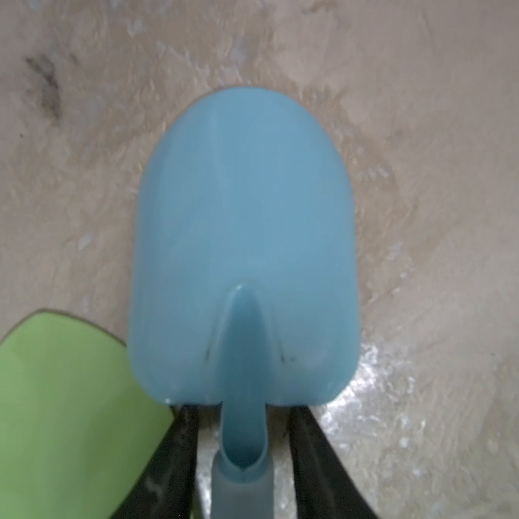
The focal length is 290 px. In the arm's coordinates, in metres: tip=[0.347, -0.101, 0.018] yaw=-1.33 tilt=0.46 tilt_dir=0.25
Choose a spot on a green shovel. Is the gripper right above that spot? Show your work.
Green shovel: pixel (51, 405)
Spot straight below the gripper: (247, 416)
Error right in the image ~ -0.067 m
Error up in the image ~ 0.004 m
Image right, in the arm's axes = (cos(yaw), sin(yaw)) = (cos(-1.33), sin(-1.33)) = (0.238, -0.971)
Image up, in the arm's axes = (-sin(yaw), cos(yaw)) = (0.971, 0.238)
Move = error right * image right + error up * image up = -0.067 * (0.238, -0.971) + 0.004 * (0.971, 0.238) = (-0.012, 0.066) m
Target = tip + move = (0.347, -0.101) + (-0.012, 0.066) = (0.335, -0.035) m
Distance to move = sqrt((-0.012)**2 + 0.066**2) = 0.067 m
Lined up (within 0.02 m)? 0.067 >= 0.02, so no
